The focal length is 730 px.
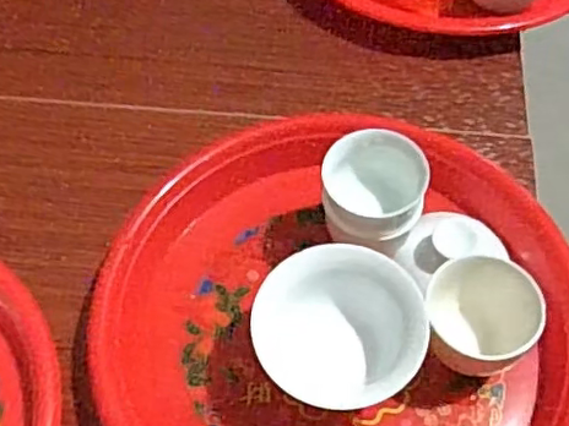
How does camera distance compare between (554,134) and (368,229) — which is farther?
(554,134)

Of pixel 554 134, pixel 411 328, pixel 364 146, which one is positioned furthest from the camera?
pixel 554 134

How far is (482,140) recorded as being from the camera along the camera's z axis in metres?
0.47

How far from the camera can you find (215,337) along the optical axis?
40.3 cm

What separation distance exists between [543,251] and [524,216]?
0.91 inches

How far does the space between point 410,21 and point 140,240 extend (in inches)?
10.02

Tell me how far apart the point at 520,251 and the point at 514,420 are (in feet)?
0.32

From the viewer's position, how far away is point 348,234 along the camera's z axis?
39.0 cm

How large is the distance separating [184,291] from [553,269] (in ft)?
0.68

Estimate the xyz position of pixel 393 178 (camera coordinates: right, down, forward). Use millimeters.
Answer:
(59, -19, 394)

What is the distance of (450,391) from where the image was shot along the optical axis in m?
0.38

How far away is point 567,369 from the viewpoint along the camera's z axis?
14.54 inches

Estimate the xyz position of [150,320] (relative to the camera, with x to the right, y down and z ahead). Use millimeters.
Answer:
(-74, 59, 403)

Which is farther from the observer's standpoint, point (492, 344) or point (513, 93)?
point (513, 93)

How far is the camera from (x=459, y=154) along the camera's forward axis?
16.77 inches

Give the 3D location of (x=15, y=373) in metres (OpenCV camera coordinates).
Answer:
(-0.142, 0.085, 0.392)

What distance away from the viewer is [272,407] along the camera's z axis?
383 mm

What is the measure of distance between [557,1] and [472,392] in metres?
0.31

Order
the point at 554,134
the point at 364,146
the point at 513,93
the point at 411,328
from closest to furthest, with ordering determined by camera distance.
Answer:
the point at 411,328
the point at 364,146
the point at 513,93
the point at 554,134

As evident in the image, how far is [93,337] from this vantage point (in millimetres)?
377

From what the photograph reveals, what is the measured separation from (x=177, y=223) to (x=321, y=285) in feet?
0.34

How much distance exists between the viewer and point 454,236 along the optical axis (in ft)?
1.33

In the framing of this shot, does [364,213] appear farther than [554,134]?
No
